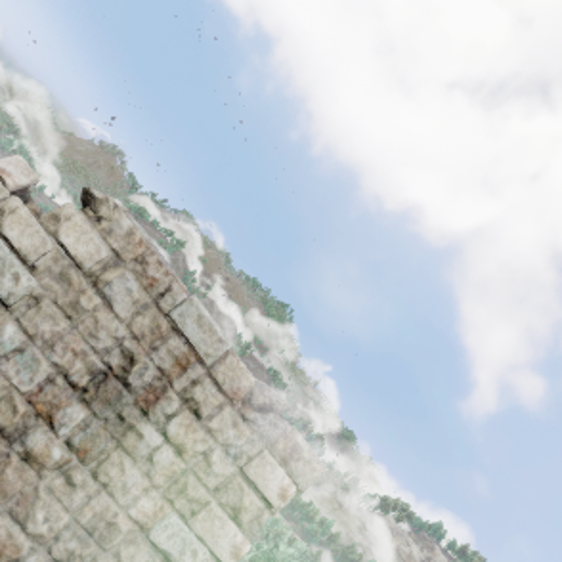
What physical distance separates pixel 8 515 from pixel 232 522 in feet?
7.78

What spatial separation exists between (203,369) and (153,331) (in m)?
0.71

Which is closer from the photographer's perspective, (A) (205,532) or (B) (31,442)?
(B) (31,442)

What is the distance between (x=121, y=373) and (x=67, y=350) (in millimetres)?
597

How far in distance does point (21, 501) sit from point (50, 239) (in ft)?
8.95

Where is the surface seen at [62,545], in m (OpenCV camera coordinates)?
(-2.31, 2.82, 6.29)

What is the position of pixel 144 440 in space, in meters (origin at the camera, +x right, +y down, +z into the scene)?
(-1.51, 1.81, 6.72)

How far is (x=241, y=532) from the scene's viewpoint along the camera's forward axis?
22.8ft

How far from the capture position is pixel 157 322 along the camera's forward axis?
6.94m

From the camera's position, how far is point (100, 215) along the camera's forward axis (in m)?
6.85

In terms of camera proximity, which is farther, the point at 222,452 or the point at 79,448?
the point at 222,452

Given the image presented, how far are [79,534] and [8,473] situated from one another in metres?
0.97

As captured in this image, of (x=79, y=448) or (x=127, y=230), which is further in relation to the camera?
(x=127, y=230)

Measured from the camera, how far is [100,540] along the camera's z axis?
6420 mm

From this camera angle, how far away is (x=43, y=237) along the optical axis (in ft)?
21.7

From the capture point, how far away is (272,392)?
7.26 meters

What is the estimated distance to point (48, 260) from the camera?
21.8 ft

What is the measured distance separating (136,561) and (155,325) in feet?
8.56

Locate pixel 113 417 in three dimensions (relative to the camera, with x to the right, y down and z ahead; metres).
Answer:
(-1.82, 1.53, 6.64)

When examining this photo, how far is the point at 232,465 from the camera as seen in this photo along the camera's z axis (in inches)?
276

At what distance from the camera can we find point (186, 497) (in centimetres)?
679
